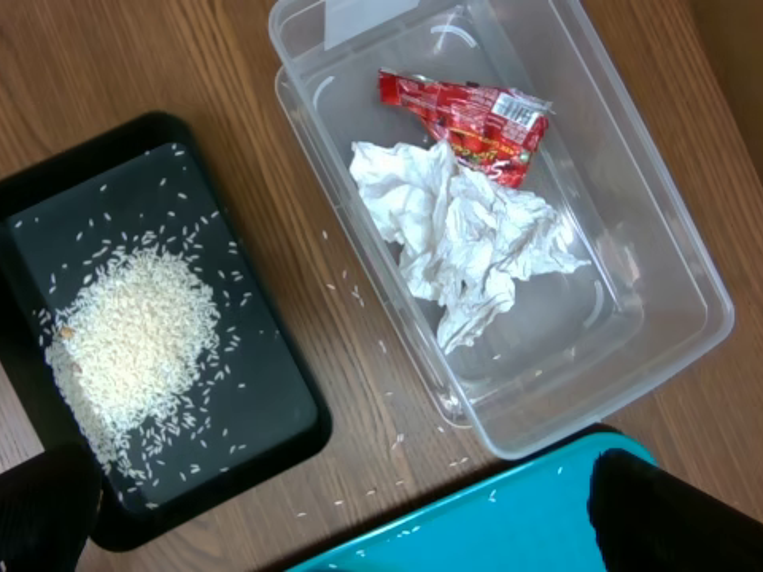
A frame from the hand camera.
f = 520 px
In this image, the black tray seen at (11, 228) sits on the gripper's left.
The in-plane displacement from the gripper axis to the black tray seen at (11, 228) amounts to 25.4 cm to the left and 5.8 cm down.
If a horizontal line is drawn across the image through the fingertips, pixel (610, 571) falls below it.
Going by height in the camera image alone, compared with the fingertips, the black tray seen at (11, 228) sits higher.
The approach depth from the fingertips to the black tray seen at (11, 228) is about 29.7 cm.
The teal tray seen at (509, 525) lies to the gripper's right.
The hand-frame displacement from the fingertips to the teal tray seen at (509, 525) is 13.1 cm to the right, 28.3 cm down and 21.8 cm forward.
